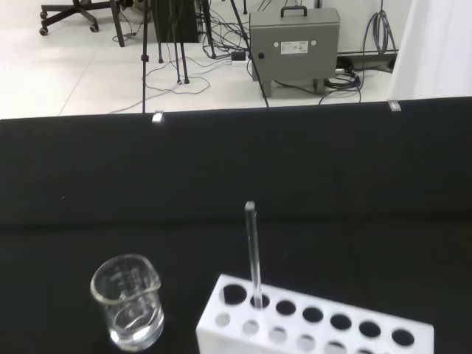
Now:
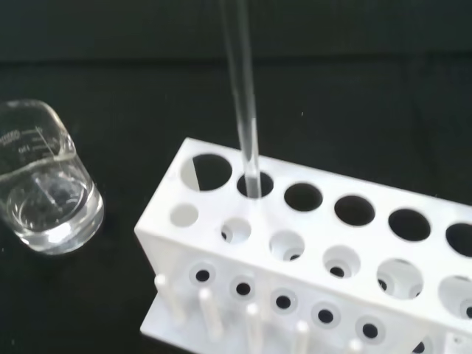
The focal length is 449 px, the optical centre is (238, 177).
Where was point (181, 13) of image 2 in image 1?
[204, 187]
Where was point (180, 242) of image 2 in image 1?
[221, 334]
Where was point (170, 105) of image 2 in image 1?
[201, 250]
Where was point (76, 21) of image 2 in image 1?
[135, 193]
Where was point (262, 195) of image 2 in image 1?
[263, 307]
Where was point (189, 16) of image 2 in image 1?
[209, 189]
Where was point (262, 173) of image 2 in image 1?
[263, 295]
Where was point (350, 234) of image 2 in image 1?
[310, 328]
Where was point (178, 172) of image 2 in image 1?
[218, 295]
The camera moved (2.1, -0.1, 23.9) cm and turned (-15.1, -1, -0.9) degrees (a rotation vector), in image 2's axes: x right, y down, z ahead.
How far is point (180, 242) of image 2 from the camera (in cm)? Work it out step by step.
Same point in image 1: (221, 334)
Lens distortion: small
With the camera's turn undone = (221, 334) rotated by (15.1, 1, 0.9) degrees = (228, 210)
Disparity in x = 228 − 180 = 48 px
Pixels from centre = 228 − 238 = -10 px
Depth = (focal length × move right − pixels from centre × move ahead) / disparity = (449 × 2.1 − (-10) × 23.9) / 48 = (942.9 − (-239)) / 48 = 1181.9 / 48 = 24.6 cm
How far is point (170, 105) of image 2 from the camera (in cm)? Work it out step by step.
Same point in image 1: (201, 250)
Lens distortion: small
With the camera's turn undone = (201, 250) rotated by (15.1, 1, 0.9) degrees = (209, 130)
Disparity in x = 209 − 170 = 39 px
Pixels from centre = 209 − 238 = -29 px
Depth = (focal length × move right − pixels from centre × move ahead) / disparity = (449 × 2.1 − (-29) × 23.9) / 39 = (942.9 − (-693.1)) / 39 = 1636 / 39 = 41.9 cm
